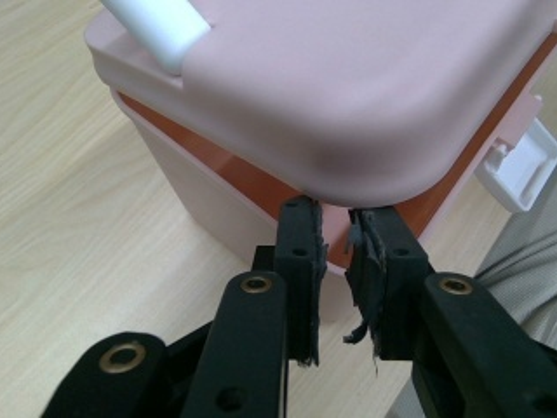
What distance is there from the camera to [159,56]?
0.11m

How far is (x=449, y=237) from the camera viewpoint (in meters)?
0.27

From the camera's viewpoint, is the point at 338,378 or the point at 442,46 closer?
the point at 442,46

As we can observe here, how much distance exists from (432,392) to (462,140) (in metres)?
0.06

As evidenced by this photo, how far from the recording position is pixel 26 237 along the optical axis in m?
0.28

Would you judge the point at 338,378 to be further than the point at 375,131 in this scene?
Yes

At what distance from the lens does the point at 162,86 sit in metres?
0.13

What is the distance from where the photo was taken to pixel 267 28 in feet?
0.34

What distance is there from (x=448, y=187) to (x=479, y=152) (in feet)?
0.07

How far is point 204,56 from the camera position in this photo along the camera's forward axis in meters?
0.10

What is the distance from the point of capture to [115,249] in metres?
0.28

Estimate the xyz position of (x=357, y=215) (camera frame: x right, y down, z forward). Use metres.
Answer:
(0.022, 0.002, 0.102)

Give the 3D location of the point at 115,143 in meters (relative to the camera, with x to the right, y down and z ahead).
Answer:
(-0.131, -0.053, 0.315)

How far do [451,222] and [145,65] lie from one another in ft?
0.77

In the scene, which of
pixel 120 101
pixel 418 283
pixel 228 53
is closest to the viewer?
pixel 418 283

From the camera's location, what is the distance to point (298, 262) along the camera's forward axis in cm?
7.8

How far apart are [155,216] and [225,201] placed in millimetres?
137

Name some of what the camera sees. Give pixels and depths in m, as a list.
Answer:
- lid (352,86): 0.085 m
